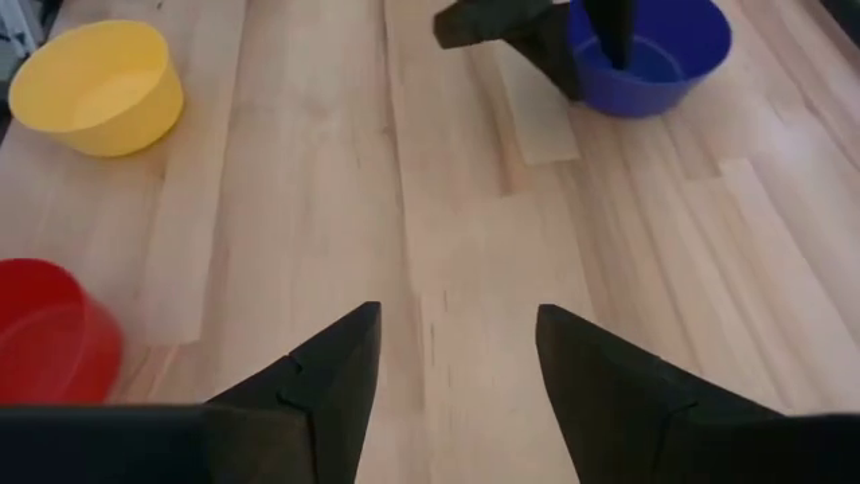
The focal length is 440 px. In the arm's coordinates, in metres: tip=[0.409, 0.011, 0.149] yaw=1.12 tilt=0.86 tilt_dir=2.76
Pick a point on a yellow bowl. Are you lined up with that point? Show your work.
Yellow bowl: pixel (98, 84)
Going straight down, the gripper lands at: (466, 411)
Offset right in the image ≈ -0.315 m
Offset up in the image ≈ 0.271 m
Image right, in the arm's axes = (cos(yaw), sin(yaw)) = (cos(1.12), sin(1.12)) = (0.436, 0.900)
Image up, in the arm's axes = (-sin(yaw), cos(yaw)) = (-0.900, 0.436)
Move = offset right * image right + offset up * image up = -0.315 * (0.436, 0.900) + 0.271 * (-0.900, 0.436) = (-0.381, -0.165) m
New position = tip + move = (0.409, 0.011) + (-0.381, -0.165) = (0.028, -0.154) m
Distance to move = sqrt((-0.381)^2 + (-0.165)^2) = 0.415 m
Lined up (within 0.02 m)? 0.415 >= 0.02, so no
